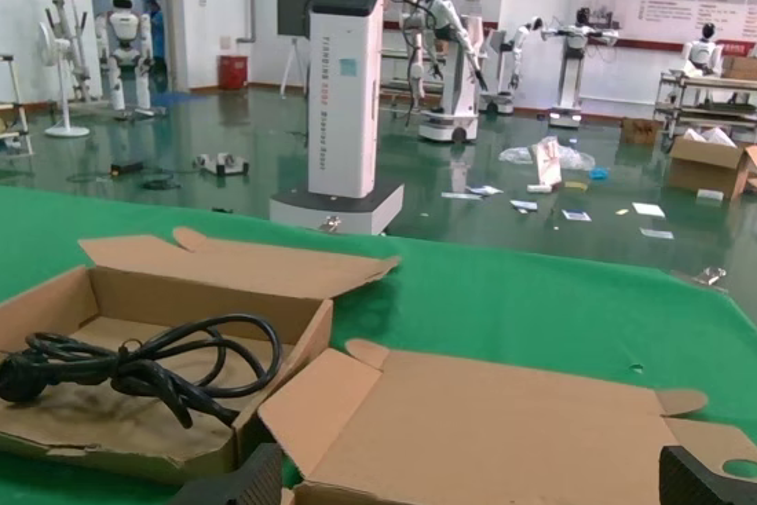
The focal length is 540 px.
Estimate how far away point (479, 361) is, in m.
0.498
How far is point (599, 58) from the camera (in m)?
6.486
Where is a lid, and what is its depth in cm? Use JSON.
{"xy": [248, 266], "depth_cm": 63.0}
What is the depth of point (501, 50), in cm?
653.3
